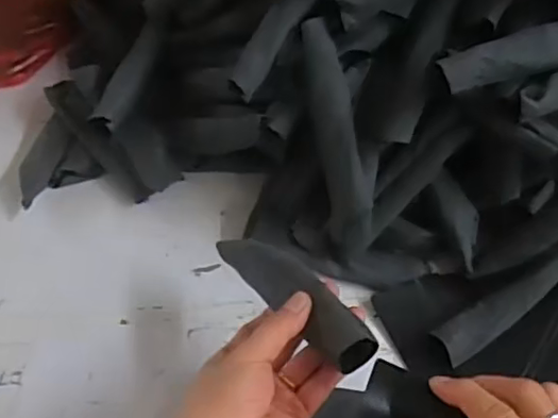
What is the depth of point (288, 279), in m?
0.423
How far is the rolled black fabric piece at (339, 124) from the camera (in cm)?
49.4
